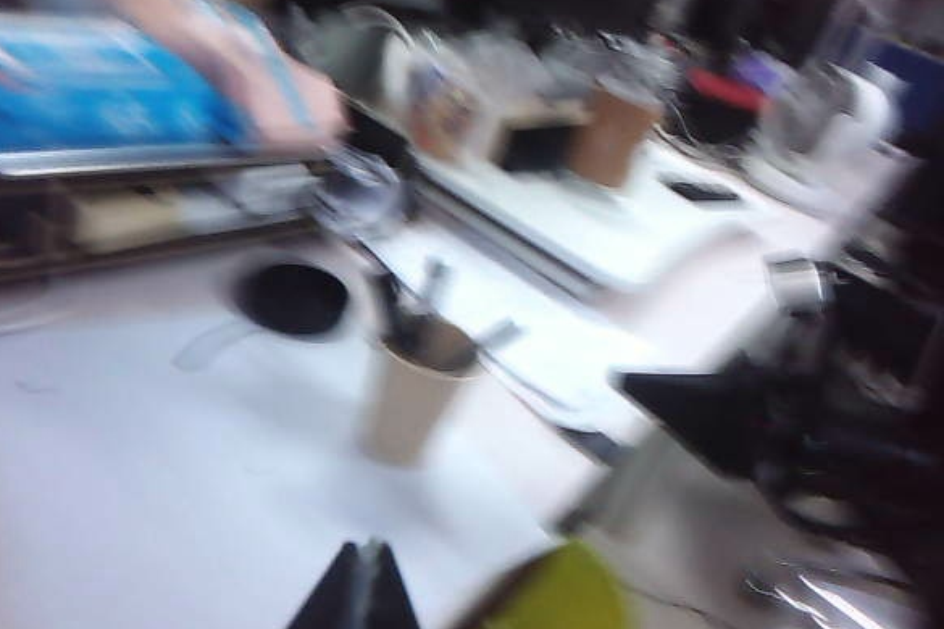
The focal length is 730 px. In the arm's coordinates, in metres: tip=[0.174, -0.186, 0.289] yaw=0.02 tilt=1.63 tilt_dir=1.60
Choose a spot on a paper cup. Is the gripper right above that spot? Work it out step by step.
Paper cup: pixel (407, 402)
Spot straight below the gripper: below the image
Offset right in the image ≈ 0.051 m
Offset up in the image ≈ 0.326 m
Image right, in the arm's axes = (cos(yaw), sin(yaw)) = (cos(0.02), sin(0.02)) = (1.000, 0.020)
Image up, in the arm's axes = (-sin(yaw), cos(yaw)) = (-0.020, 1.000)
Move = offset right * image right + offset up * image up = 0.051 * (1.000, 0.020) + 0.326 * (-0.020, 1.000) = (0.044, 0.327) m
Goal = tip + move = (0.174, -0.186) + (0.044, 0.327) = (0.218, 0.141) m
Length of the move = sqrt(0.044^2 + 0.327^2) = 0.330 m
Lined up (within 0.02 m)? 0.330 >= 0.02, so no
